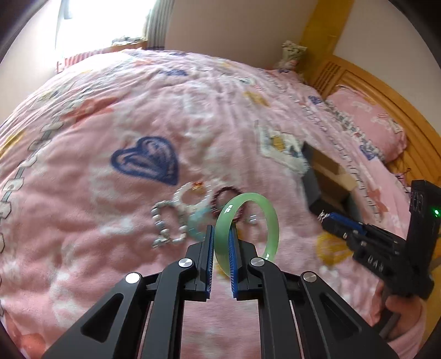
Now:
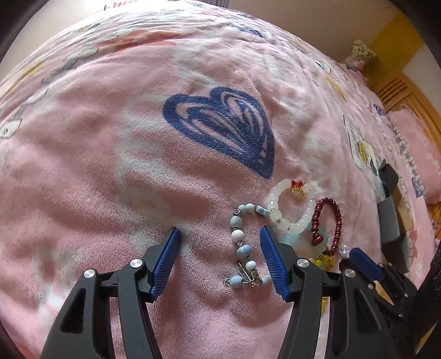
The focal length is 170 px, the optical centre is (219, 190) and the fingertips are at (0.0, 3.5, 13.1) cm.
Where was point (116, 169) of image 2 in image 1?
[91, 197]
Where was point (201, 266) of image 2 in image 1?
[138, 237]
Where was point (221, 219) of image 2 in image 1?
[147, 211]
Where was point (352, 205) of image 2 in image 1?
[256, 186]
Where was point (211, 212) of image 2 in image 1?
[141, 209]
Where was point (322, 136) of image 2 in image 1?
[222, 145]
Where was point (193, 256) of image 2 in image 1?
[134, 232]
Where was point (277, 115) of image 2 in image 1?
[183, 143]
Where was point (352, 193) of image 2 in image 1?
[255, 178]
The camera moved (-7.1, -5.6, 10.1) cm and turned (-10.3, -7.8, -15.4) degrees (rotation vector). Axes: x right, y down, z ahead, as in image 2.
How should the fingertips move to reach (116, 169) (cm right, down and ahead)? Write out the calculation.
In image 1: (91, 197)
Lens distortion: too large to triangulate
Depth ≈ 11.4 cm
Right of the camera ≈ -8.0 cm
Down from the camera ≈ -1.6 cm
Offset = (right, down, depth) - fingertips = (-8.0, -1.6, 11.4) - (0.0, 3.5, 13.1) = (-8.0, -5.1, -1.7) cm
Between the fingers? no
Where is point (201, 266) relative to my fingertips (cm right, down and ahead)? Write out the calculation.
In image 1: (138, 237)
Lens distortion: large, but it mostly cancels out here
With the camera's turn undone = (138, 237) rotated by (10.3, 7.8, 15.4) degrees = (161, 186)
Shift in y = 186 - 266 = -80 px
Pixels from centre = 186 - 190 = -4 px
Depth = (focal length * move down - pixels from centre * move ahead) / shift = (170 * (-5.6) - (-4) * 10.1) / (-80) = (-952 - (-40.4)) / (-80) = -911.6 / (-80) = 11.4 cm
Right of the camera ≈ -1.3 cm
Down from the camera ≈ 5.5 cm
Offset = (right, down, depth) - fingertips = (-1.3, 5.5, 11.4) - (0.0, 3.5, 13.1) = (-1.3, 2.0, -1.7) cm
Between the fingers? maybe
